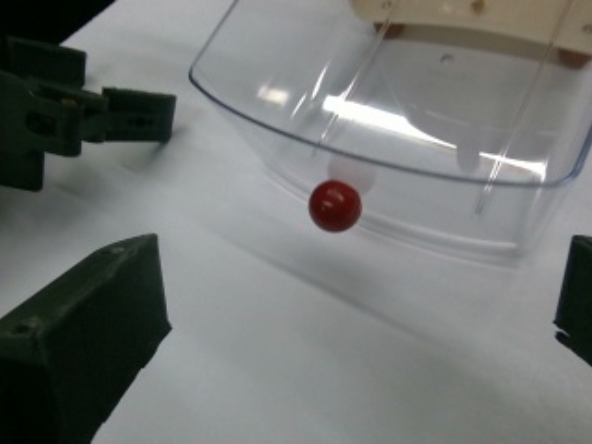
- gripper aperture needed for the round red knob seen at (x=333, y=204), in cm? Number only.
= 1.7
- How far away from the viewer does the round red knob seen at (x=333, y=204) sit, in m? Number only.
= 0.128
